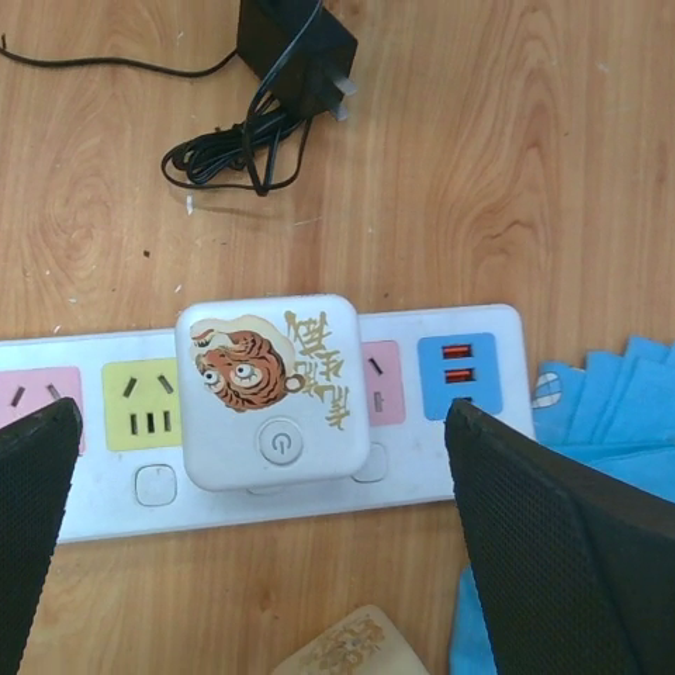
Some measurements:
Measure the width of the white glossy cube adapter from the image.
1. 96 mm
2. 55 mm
2.
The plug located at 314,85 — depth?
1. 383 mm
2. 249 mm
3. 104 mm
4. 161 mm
2.
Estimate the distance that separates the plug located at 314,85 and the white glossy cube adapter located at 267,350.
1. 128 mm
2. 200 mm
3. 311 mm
1.
